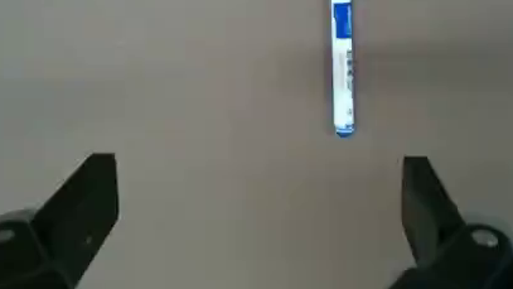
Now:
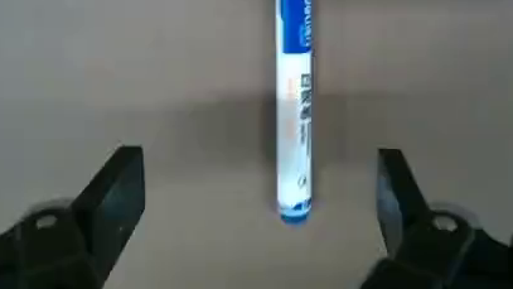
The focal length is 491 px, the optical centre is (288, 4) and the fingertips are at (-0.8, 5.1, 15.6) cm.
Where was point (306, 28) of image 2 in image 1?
[349, 24]
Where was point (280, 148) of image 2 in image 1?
[335, 92]
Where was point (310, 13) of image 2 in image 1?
[351, 15]
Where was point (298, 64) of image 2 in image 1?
[344, 45]
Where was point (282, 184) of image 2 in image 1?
[337, 113]
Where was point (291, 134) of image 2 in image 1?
[342, 84]
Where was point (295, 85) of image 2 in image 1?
[343, 56]
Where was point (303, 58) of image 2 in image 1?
[347, 41]
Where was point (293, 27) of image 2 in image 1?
[341, 23]
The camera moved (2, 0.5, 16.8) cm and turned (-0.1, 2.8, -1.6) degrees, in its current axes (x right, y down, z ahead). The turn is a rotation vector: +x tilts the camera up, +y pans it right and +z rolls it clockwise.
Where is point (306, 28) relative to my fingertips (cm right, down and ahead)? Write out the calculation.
Match in image 1: (349, 24)
Lens distortion: small
Corrected for the turn = (349, 24) rotated by (0.1, -2.8, 1.6) degrees = (324, 24)
Disparity in x = 324 - 306 = 18 px
Pixels from centre = 324 - 288 = 36 px
Depth = (focal length × move right - pixels from centre × move ahead) / disparity = (491 × 2 - 36 × 16.8) / 18 = (982 - 604.8) / 18 = 377.2 / 18 = 21.0 cm
Right of the camera = (x - centre x) × depth / focal length = (306 - 288) × 21.0 / 491 = 0.8 cm
Down from the camera = (y - centre y) × depth / focal length = (28 - 4) × 21.0 / 491 = 1.0 cm
Offset = (right, down, depth) - fingertips = (0.8, 1.0, 21.0) - (-0.8, 5.1, 15.6) = (1.6, -4.1, 5.4) cm
Between the fingers? no
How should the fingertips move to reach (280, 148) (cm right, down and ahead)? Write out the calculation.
Match in image 1: (335, 92)
Lens distortion: small
Corrected for the turn = (335, 92) rotated by (0.1, -2.8, 1.6) degrees = (308, 92)
Disparity in y = 92 - 148 = -56 px
Pixels from centre = 92 - 4 = 88 px
Depth = (focal length × move down - pixels from centre × move ahead) / disparity = (491 × 0.5 - 88 × 16.8) / (-56) = (245.5 - 1478.4) / (-56) = -1232.9 / (-56) = 22.0 cm
Right of the camera = (x - centre x) × depth / focal length = (280 - 288) × 22.0 / 491 = -0.4 cm
Down from the camera = (y - centre y) × depth / focal length = (148 - 4) × 22.0 / 491 = 6.5 cm
Offset = (right, down, depth) - fingertips = (-0.4, 6.5, 22.0) - (-0.8, 5.1, 15.6) = (0.4, 1.4, 6.4) cm
Between the fingers? no
